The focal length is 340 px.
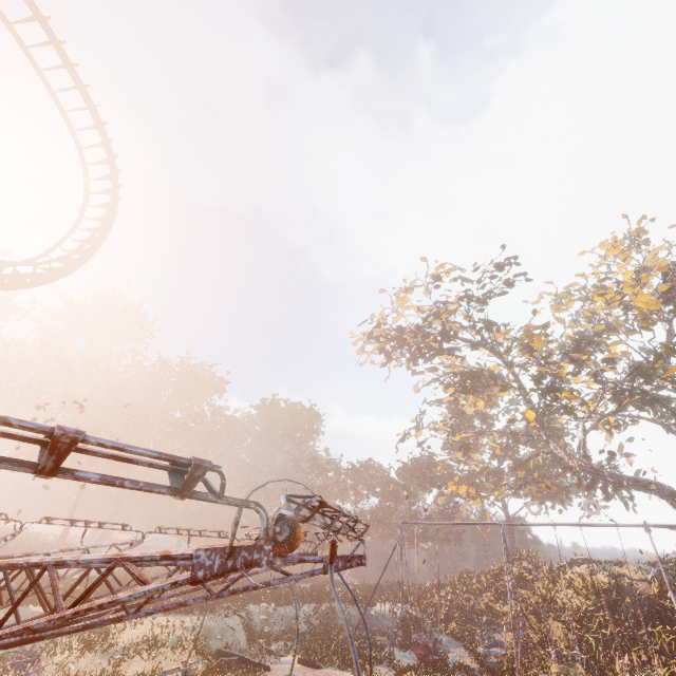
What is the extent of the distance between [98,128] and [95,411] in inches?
1999

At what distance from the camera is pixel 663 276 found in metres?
36.9

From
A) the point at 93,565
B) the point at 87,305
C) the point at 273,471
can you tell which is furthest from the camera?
the point at 87,305

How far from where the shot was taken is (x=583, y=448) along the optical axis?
25.4 m

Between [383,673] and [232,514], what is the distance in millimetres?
70314

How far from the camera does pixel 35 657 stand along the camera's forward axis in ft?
22.3

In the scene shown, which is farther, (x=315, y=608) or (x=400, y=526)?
(x=315, y=608)

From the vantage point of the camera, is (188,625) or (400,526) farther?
(400,526)

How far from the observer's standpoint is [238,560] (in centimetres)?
168

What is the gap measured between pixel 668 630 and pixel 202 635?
71.8ft

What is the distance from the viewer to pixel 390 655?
17.0m

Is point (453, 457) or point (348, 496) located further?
point (348, 496)

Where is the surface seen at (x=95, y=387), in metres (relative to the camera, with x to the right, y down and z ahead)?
(-40.07, 8.12, 55.88)

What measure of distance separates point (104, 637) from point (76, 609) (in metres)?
16.3

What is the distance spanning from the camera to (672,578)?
20344 millimetres

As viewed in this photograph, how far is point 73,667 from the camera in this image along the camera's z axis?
1063 centimetres

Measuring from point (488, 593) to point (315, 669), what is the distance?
20.0m

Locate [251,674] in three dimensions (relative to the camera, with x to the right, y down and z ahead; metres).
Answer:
(-3.01, 11.77, 11.83)

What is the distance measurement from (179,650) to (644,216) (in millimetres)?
51244

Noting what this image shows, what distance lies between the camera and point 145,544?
258 ft

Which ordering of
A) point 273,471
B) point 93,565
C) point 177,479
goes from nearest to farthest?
1. point 177,479
2. point 93,565
3. point 273,471

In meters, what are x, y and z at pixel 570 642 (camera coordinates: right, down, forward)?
(12.61, 16.50, 18.30)

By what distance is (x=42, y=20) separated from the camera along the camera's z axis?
14.8 m
